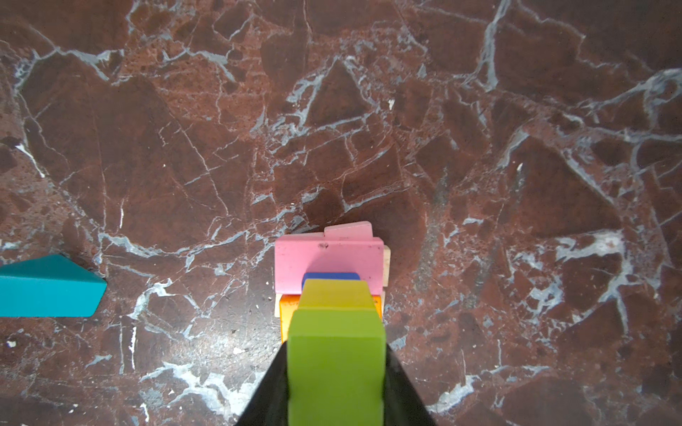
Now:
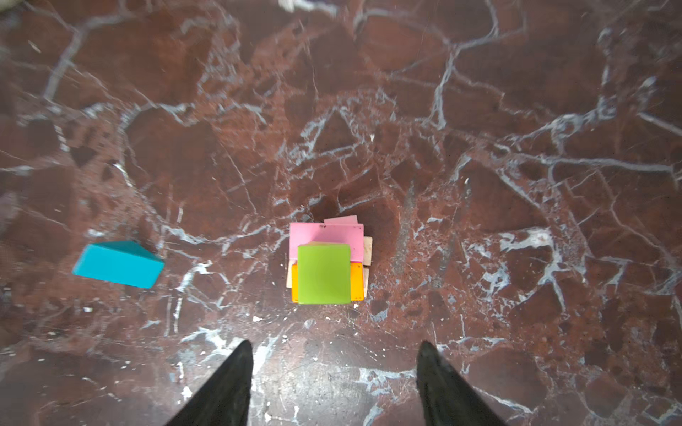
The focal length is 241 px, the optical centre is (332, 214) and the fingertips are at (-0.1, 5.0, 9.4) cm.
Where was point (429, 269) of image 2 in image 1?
[461, 285]
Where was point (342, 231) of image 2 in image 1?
[353, 252]
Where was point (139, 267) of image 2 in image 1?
[74, 295]
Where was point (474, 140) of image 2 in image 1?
[536, 107]
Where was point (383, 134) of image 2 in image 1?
[407, 98]
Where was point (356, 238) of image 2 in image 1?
[373, 263]
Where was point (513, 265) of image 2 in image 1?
[570, 279]
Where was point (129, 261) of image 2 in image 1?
[60, 289]
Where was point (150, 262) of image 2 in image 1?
[88, 285]
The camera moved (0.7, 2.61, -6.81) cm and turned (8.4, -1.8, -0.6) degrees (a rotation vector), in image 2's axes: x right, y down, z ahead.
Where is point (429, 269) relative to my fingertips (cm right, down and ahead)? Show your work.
In image 1: (461, 285)
Lens distortion: small
With the camera's turn undone = (461, 285) rotated by (-8.4, 1.8, 0.6) degrees = (478, 329)
Parallax in y = 329 - 269 = 60 px
Pixels from centre = 329 - 214 = 115 px
Depth = (focal length * move down - pixels from centre * move ahead) / parallax = (241 * 2.61 - 115 * (-6.81)) / 60 = (629.01 - (-783.15)) / 60 = 1412.16 / 60 = 23.5 cm
Right of the camera ≈ 9.4 cm
Down from the camera ≈ 5.0 cm
From the fingertips = (right, down, depth) - fingertips = (9.4, 5.0, 23.5) - (-0.1, 5.0, 9.4) = (9.5, 0.0, 14.1) cm
Would the fingertips close on that exact spot? no
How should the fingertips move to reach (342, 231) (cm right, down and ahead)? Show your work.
In image 1: (353, 252)
Lens distortion: small
With the camera's turn undone = (353, 252) rotated by (-8.4, 1.8, 0.6) degrees = (361, 290)
Parallax in y = 290 - 231 = 59 px
Pixels from centre = 290 - 214 = 76 px
Depth = (focal length * move down - pixels from centre * move ahead) / parallax = (241 * 2.61 - 76 * (-6.81)) / 59 = (629.01 - (-517.56)) / 59 = 1146.57 / 59 = 19.4 cm
Right of the camera = (x - centre x) * depth / focal length = (342 - 332) * 19.4 / 241 = 0.8 cm
Down from the camera = (y - centre y) * depth / focal length = (231 - 214) * 19.4 / 241 = 1.4 cm
From the fingertips = (right, down, depth) - fingertips = (0.8, 1.4, 19.4) - (-0.1, 5.0, 9.4) = (0.9, -3.6, 10.0) cm
Would the fingertips close on that exact spot? no
